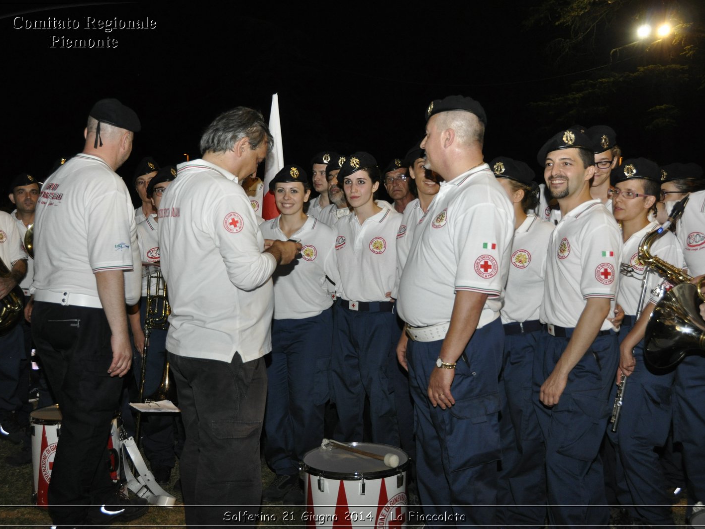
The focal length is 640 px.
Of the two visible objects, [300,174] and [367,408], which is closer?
[300,174]

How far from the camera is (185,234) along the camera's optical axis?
346cm

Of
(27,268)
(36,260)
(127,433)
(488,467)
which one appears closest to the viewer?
(488,467)

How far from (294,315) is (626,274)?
2552 mm

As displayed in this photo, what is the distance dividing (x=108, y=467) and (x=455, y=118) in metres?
3.38

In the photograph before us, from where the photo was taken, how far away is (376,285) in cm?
529

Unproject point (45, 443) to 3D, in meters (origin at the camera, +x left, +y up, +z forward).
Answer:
(2.24, -1.31, 4.65)

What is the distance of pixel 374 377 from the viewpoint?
5249mm

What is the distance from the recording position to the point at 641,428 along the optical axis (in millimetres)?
4221

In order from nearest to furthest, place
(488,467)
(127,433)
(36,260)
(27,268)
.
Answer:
1. (488,467)
2. (36,260)
3. (127,433)
4. (27,268)

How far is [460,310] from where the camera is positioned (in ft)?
10.5

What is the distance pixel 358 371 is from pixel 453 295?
7.19 ft

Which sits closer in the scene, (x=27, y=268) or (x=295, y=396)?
(x=295, y=396)

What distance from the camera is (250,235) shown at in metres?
3.41

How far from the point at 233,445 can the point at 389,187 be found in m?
4.06

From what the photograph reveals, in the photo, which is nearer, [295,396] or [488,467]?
[488,467]

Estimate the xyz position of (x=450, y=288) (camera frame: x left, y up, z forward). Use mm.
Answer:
(-510, -128, 3361)

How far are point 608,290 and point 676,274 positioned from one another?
0.77 metres

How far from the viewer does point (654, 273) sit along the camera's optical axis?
4.40m

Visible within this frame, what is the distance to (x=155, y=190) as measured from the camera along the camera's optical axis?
600 cm

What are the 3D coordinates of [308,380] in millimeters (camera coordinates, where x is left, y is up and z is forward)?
(359, -940, 5192)

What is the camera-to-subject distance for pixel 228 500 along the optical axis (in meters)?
3.44

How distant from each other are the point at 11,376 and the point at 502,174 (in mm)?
5180
